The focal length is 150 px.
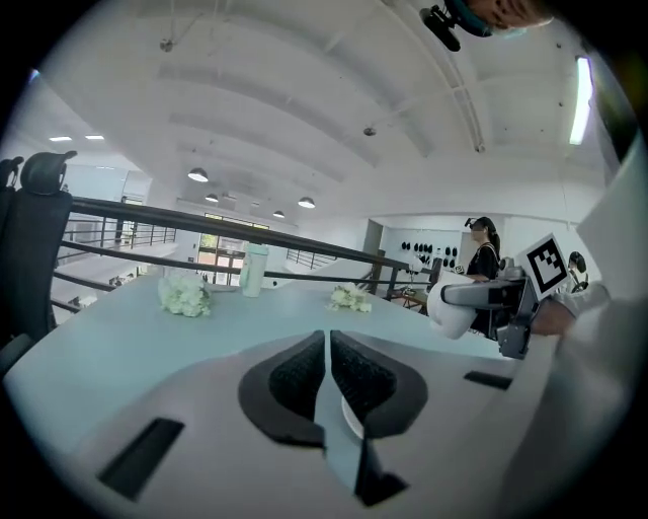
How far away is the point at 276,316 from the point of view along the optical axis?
415 millimetres

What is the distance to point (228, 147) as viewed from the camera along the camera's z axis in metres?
3.325

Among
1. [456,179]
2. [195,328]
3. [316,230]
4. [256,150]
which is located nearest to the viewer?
[195,328]

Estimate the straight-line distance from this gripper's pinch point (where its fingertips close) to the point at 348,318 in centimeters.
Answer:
43.1

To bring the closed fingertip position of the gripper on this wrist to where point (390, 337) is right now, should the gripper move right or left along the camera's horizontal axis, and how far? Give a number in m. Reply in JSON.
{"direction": "right", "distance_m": 0.190}

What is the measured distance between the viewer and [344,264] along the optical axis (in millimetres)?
3010

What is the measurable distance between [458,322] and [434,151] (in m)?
4.183

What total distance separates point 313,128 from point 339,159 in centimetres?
120.0

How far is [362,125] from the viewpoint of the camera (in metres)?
2.548

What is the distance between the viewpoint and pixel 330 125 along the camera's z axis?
2.738 metres

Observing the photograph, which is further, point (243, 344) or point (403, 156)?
point (403, 156)

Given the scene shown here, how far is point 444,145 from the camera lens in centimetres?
224.6

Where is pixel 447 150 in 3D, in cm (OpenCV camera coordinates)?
(265.2, -234.2, 234.5)

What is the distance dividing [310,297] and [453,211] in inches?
124.13

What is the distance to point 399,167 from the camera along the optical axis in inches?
130.13

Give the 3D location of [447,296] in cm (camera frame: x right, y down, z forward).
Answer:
(15.3, 4.7, 15.7)

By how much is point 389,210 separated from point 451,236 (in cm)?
215.4

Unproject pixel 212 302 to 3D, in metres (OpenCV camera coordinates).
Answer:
(-0.330, 0.130, 0.380)

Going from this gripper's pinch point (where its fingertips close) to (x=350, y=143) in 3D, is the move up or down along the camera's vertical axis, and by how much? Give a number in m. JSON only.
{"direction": "up", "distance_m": 2.824}

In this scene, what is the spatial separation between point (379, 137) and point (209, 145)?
4.501m

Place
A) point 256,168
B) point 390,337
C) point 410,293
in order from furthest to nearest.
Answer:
1. point 256,168
2. point 410,293
3. point 390,337

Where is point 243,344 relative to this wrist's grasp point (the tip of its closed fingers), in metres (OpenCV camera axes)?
(-0.170, 0.118, 0.151)

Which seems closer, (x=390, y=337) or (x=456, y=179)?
(x=390, y=337)

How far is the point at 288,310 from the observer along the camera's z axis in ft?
1.552

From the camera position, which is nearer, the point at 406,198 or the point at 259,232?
the point at 259,232

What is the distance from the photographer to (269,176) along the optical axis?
470.8cm

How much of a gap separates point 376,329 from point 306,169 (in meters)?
5.037
